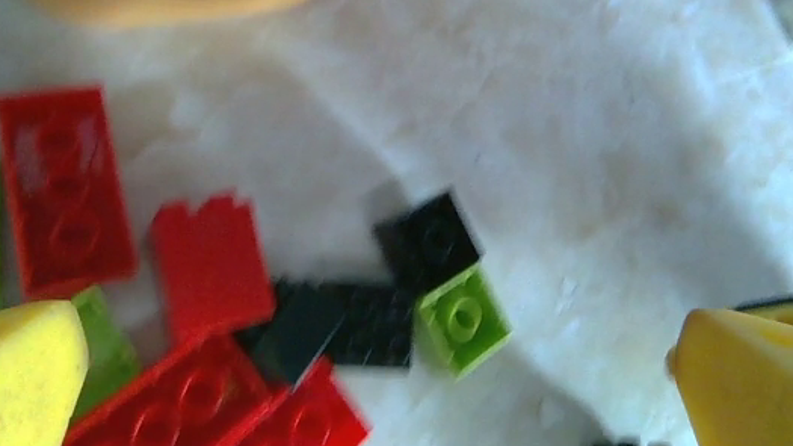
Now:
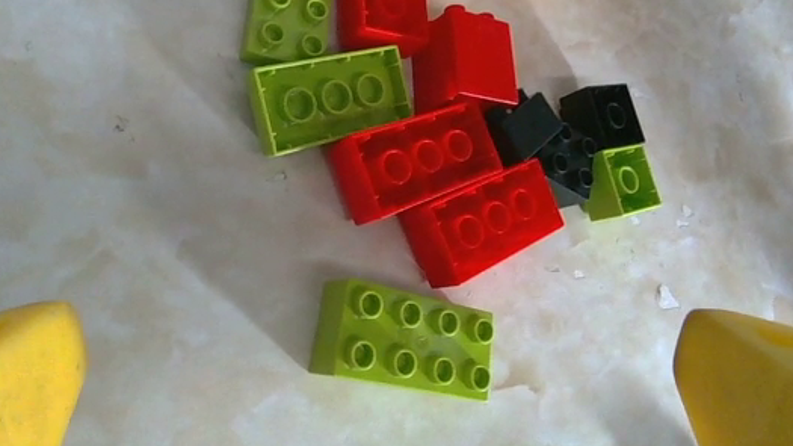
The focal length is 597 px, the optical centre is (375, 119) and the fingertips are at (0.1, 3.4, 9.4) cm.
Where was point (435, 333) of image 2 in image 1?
out of view
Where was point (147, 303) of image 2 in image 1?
out of view
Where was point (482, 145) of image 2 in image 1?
[238, 379]
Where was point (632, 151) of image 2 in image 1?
[466, 279]
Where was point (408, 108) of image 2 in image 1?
[127, 367]
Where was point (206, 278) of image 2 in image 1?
out of view
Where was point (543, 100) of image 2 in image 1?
[314, 286]
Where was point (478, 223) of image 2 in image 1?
out of view
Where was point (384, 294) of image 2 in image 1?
out of view
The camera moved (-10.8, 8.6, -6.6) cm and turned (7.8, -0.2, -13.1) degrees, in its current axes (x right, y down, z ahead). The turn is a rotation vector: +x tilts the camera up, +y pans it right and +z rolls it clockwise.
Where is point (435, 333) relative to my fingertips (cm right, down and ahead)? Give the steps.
Match in image 1: out of view, so can't triangulate
Depth: about 20.9 cm
Right of the camera = (x - centre x) * depth / focal length = (435 - 375) * 20.9 / 597 = 2.1 cm
Down from the camera = (y - centre y) * depth / focal length = (333 - 119) * 20.9 / 597 = 7.5 cm
From the fingertips = (right, down, depth) - fingertips = (2.1, 7.5, 20.9) - (0.1, 3.4, 9.4) = (2.0, 4.1, 11.5) cm
Between the fingers? no
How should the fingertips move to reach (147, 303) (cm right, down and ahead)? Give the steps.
Match in image 1: out of view, so can't triangulate
Depth: about 18.5 cm
Right of the camera = (x - centre x) * depth / focal length = (147 - 375) * 18.5 / 597 = -7.1 cm
Down from the camera = (y - centre y) * depth / focal length = (303 - 119) * 18.5 / 597 = 5.7 cm
From the fingertips = (right, down, depth) - fingertips = (-7.1, 5.7, 18.5) - (0.1, 3.4, 9.4) = (-7.2, 2.3, 9.1) cm
Between the fingers? no
